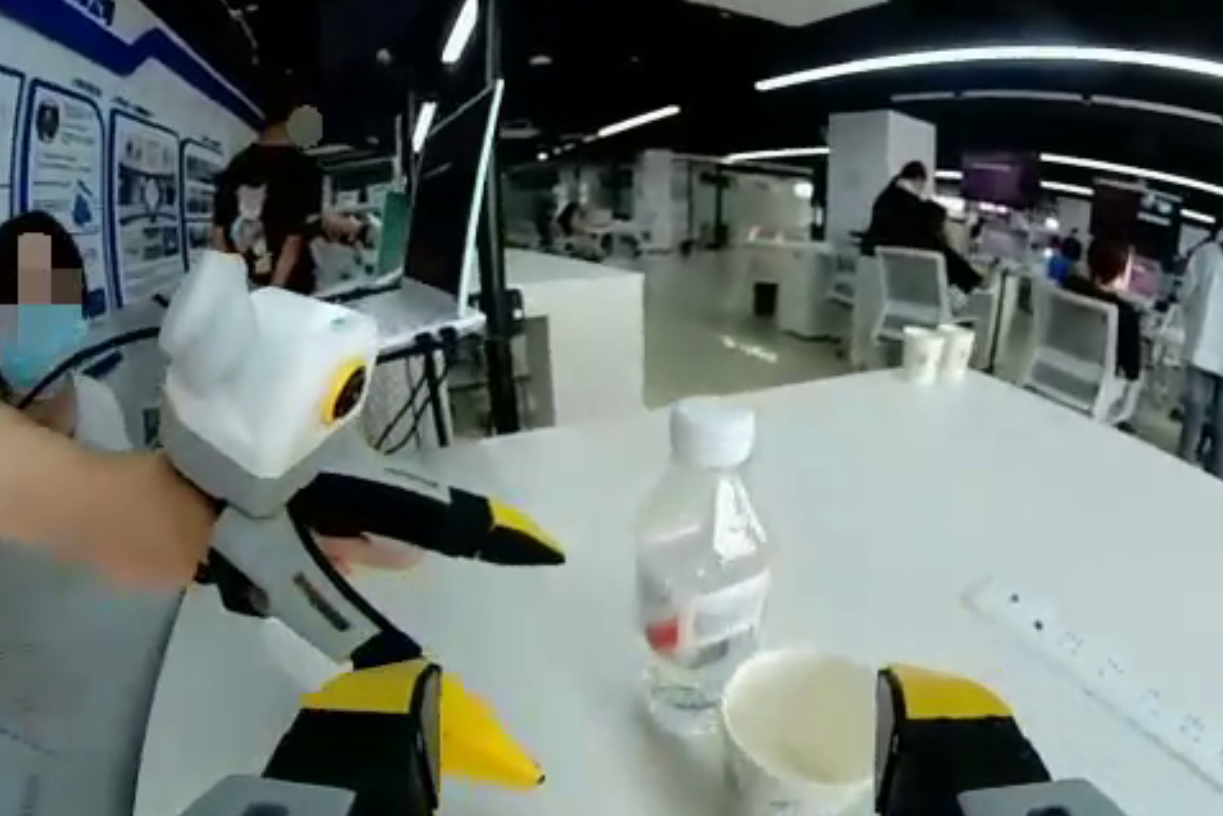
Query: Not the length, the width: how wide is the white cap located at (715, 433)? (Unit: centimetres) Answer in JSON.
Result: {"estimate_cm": 3.0}
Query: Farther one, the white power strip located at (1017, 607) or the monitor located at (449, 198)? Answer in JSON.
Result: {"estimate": "monitor"}
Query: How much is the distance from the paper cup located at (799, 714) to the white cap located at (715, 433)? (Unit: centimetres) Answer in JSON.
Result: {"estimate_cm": 12.8}
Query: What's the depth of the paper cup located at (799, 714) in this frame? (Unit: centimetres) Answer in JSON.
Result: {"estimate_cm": 20.4}
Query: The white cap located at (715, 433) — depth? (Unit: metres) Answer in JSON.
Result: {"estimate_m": 0.195}
